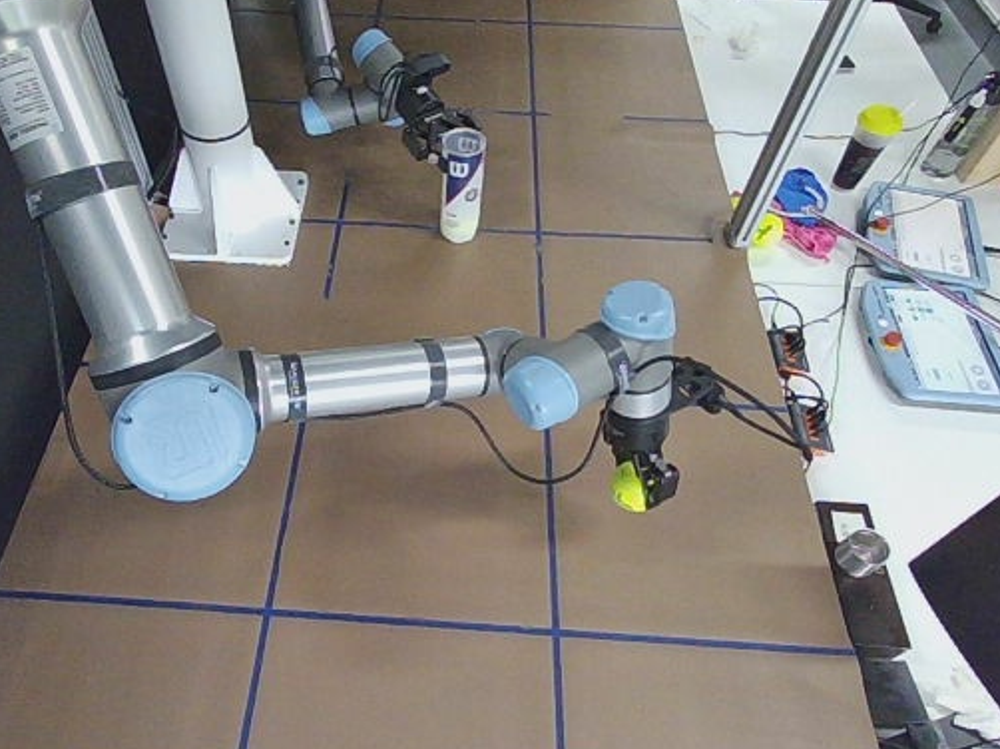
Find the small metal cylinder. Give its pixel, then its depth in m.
(859, 554), 1.080 m
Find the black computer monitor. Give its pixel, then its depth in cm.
(987, 578), 88.2 cm
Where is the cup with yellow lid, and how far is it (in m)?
(875, 124), 1.562 m
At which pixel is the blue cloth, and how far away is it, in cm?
(801, 190), 168.9 cm
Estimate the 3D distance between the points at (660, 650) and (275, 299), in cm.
86.9
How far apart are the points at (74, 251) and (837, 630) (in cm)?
104.7
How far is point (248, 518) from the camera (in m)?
1.10
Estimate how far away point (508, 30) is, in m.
1.92
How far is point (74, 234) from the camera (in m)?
0.58
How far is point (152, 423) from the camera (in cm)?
59.7
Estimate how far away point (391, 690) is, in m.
0.96
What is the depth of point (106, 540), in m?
1.09
